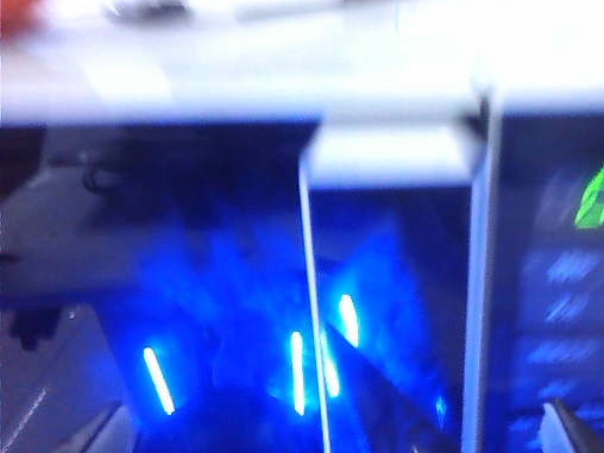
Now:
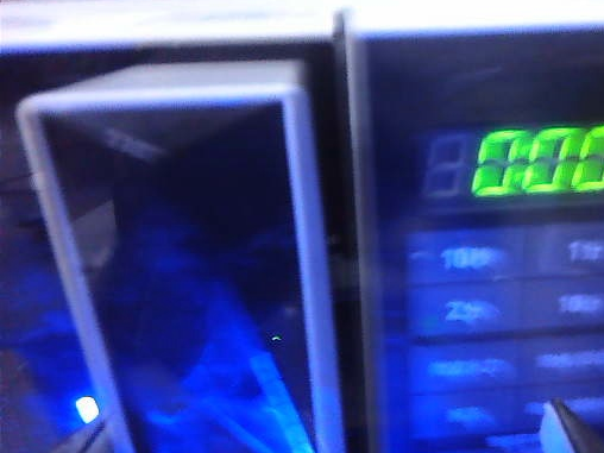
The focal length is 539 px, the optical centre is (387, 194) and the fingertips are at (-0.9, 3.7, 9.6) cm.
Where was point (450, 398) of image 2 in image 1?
[544, 376]
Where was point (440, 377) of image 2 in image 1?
[538, 360]
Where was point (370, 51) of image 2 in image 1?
[508, 126]
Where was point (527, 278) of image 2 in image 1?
out of view
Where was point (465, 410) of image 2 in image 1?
[557, 385]
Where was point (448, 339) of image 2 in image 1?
[547, 333]
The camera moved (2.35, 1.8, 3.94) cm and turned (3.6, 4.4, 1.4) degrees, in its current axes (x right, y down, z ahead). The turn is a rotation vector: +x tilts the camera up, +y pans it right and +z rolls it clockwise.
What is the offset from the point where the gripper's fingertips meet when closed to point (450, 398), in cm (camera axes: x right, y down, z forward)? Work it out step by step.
Match in image 1: (544, 376)
Lens distortion: small
Without the rotation = (544, 376) rotated by (-3.6, -4.4, -1.4) degrees = (508, 407)
Disparity in x = 508 - 450 = 58 px
Pixels from centre = 508 - 387 = 121 px
Depth = (focal length * move right - pixels from centre * move ahead) / disparity = (539 * 2.35 - 121 * 3.94) / 58 = (1266.65 - 476.74) / 58 = 789.91 / 58 = 13.6 cm
Right of the camera = (x - centre x) * depth / focal length = (450 - 387) * 13.6 / 539 = 1.6 cm
Down from the camera = (y - centre y) * depth / focal length = (398 - 194) * 13.6 / 539 = 5.1 cm
Offset = (right, down, depth) - fingertips = (1.6, 5.1, 13.6) - (-0.9, 3.7, 9.6) = (2.5, 1.4, 4.0) cm
If I closed now, would that point be between the fingertips? no
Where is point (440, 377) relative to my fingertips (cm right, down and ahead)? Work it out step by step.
Match in image 1: (538, 360)
Lens distortion: small
Without the rotation = (538, 360) rotated by (-3.6, -4.4, -1.4) degrees = (501, 391)
Disparity in x = 501 - 440 = 61 px
Pixels from centre = 501 - 387 = 114 px
Depth = (focal length * move right - pixels from centre * move ahead) / disparity = (539 * 2.35 - 114 * 3.94) / 61 = (1266.65 - 449.16) / 61 = 817.49 / 61 = 13.4 cm
Right of the camera = (x - centre x) * depth / focal length = (440 - 387) * 13.4 / 539 = 1.3 cm
Down from the camera = (y - centre y) * depth / focal length = (377 - 194) * 13.4 / 539 = 4.5 cm
Offset = (right, down, depth) - fingertips = (1.3, 4.5, 13.4) - (-0.9, 3.7, 9.6) = (2.2, 0.8, 3.8) cm
If I closed now, would that point be between the fingertips? no
